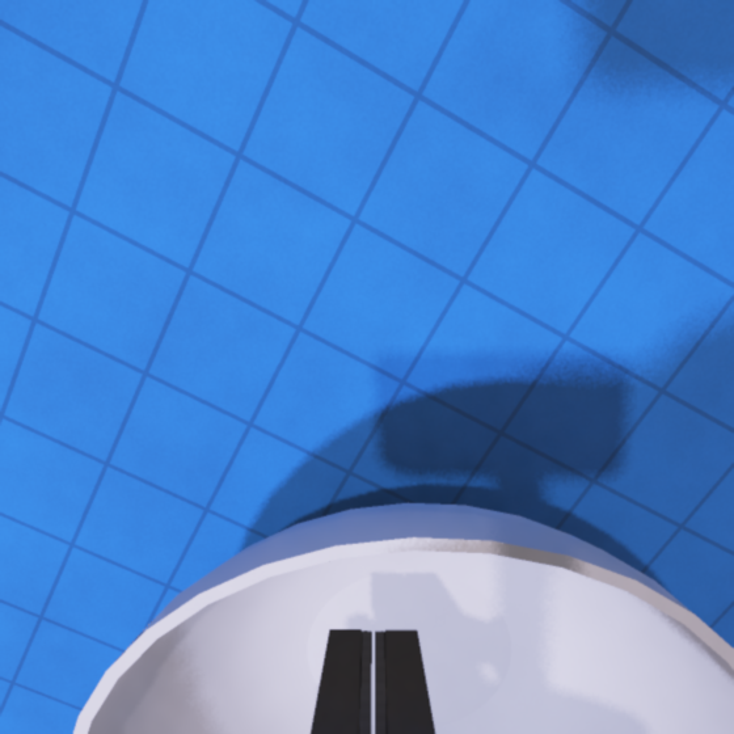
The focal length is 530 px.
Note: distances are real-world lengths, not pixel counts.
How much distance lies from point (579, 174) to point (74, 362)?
0.152 meters

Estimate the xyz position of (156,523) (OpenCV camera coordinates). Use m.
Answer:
(-0.069, 0.052, 0.173)

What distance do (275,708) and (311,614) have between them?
0.040m

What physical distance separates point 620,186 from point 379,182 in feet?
0.209

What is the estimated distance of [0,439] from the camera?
0.165 metres

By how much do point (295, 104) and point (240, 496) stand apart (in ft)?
0.382

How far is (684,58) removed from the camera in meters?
0.130

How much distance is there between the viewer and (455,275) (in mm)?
147

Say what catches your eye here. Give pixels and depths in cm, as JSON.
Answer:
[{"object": "bowl", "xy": [464, 614], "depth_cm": 17.7}]

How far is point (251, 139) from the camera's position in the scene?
137 mm

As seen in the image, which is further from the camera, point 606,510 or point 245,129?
point 606,510

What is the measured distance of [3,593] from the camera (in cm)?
18.3

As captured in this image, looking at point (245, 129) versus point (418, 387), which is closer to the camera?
point (245, 129)

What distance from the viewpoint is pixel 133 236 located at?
145 millimetres

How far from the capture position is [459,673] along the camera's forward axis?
0.185 m

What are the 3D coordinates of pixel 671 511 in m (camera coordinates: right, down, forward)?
(0.098, 0.046, 0.168)

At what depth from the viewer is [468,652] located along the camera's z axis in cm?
18.2

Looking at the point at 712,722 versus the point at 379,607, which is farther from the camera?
the point at 379,607
